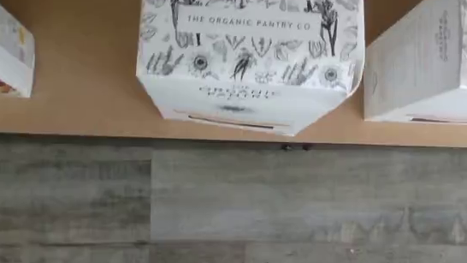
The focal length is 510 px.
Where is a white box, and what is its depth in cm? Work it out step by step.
Location: (243, 50)
Endpoints: (140, 38), (362, 65)
Apparent size = √((362 - 140)² + (65 - 38)²) = 224 px
Physical size ≈ 12.1 cm
Depth = focal length · physical size / apparent size = 510 · 12.1 / 224 = 27.5 cm
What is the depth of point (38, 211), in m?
0.533
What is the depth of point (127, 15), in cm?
46.9
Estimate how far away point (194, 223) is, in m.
0.529
